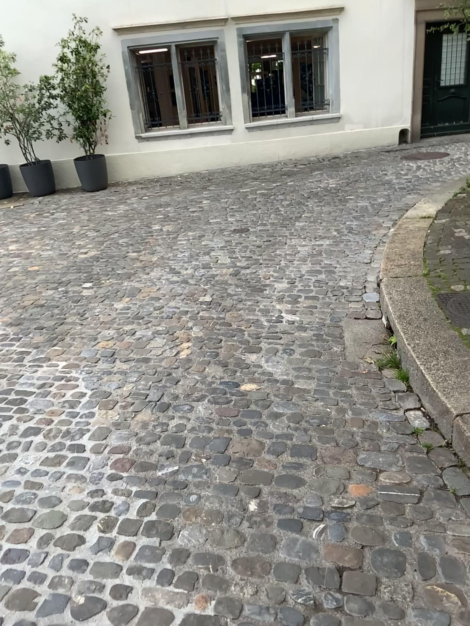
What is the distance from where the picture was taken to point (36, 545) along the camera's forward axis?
1931 mm

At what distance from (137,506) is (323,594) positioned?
80cm

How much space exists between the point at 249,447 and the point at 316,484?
376 mm

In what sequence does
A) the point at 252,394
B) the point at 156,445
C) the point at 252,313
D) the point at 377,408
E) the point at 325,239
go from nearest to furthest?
the point at 156,445
the point at 377,408
the point at 252,394
the point at 252,313
the point at 325,239

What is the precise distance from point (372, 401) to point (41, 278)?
3445mm

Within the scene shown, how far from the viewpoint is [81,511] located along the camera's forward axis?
2.07 metres

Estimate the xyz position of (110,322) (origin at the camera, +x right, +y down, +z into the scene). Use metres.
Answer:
(-0.89, 0.12, 3.76)

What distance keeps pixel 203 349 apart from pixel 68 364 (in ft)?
2.77

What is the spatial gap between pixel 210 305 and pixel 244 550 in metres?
2.22

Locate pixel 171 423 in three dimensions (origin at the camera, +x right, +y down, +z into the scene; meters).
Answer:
(-0.31, 0.58, 2.57)

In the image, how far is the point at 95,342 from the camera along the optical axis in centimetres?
349

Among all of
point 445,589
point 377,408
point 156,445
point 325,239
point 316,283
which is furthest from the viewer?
point 325,239

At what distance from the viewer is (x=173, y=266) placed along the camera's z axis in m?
4.66

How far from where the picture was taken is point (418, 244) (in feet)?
13.3

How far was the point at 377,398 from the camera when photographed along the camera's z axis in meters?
2.65

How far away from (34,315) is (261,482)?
265 centimetres

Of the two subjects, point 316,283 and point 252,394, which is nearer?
point 252,394

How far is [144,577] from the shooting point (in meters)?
1.74

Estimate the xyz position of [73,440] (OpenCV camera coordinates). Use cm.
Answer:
(-77, 65, 251)

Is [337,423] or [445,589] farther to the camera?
[337,423]

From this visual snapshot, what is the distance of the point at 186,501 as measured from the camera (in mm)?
2055

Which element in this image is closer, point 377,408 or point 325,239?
point 377,408

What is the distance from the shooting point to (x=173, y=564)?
1774mm
